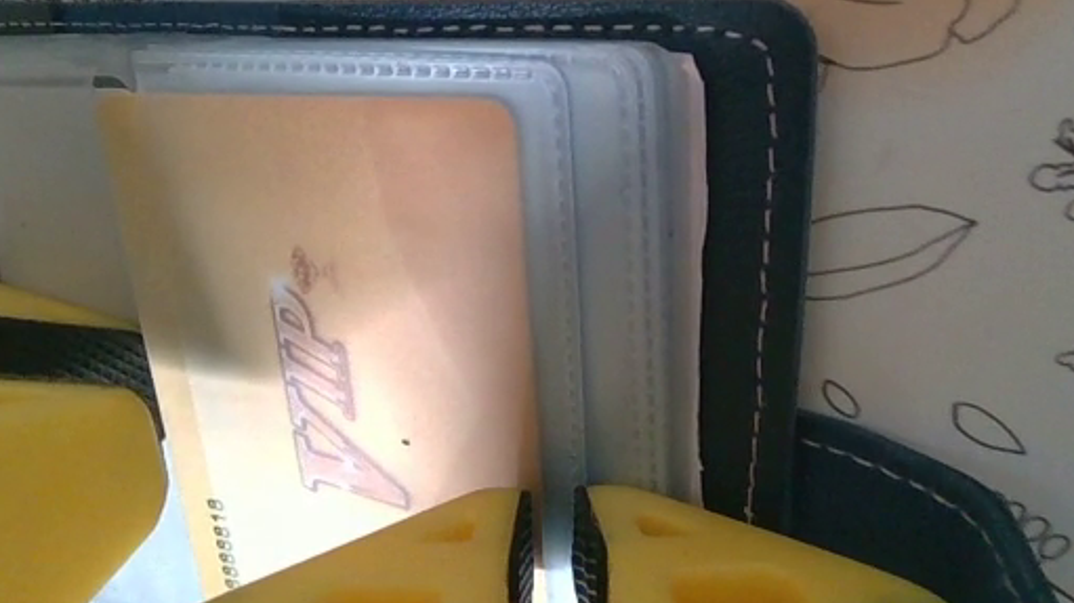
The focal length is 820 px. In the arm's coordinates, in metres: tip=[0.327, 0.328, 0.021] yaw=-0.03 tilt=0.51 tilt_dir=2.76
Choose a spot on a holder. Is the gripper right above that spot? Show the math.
Holder: at (763, 232)
Spot straight below the gripper: (563, 516)
Gap right in the image ≈ 0.020 m
Gap up in the image ≈ 0.037 m
Image right, in the arm's axes = (cos(yaw), sin(yaw)) = (cos(-0.03), sin(-0.03)) = (1.000, -0.030)
Image up, in the arm's axes = (-sin(yaw), cos(yaw)) = (0.030, 1.000)
Move = gap right * image right + gap up * image up = 0.020 * (1.000, -0.030) + 0.037 * (0.030, 1.000) = (0.021, 0.036) m
New position = tip + move = (0.327, 0.328) + (0.021, 0.036) = (0.348, 0.364) m
Length of the move = sqrt(0.021^2 + 0.036^2) = 0.042 m
Lined up (within 0.02 m)? 0.042 >= 0.02, so no
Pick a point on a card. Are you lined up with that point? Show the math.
Card: at (354, 316)
Spot straight below the gripper: (563, 516)
Gap right in the image ≈ -0.024 m
Gap up in the image ≈ 0.023 m
Image right, in the arm's axes = (cos(yaw), sin(yaw)) = (cos(-0.03), sin(-0.03)) = (1.000, -0.030)
Image up, in the arm's axes = (-sin(yaw), cos(yaw)) = (0.030, 1.000)
Move = gap right * image right + gap up * image up = -0.024 * (1.000, -0.030) + 0.023 * (0.030, 1.000) = (-0.023, 0.024) m
New position = tip + move = (0.327, 0.328) + (-0.023, 0.024) = (0.304, 0.352) m
Length of the move = sqrt((-0.023)^2 + 0.024^2) = 0.033 m
Lined up (within 0.02 m)? 0.033 >= 0.02, so no
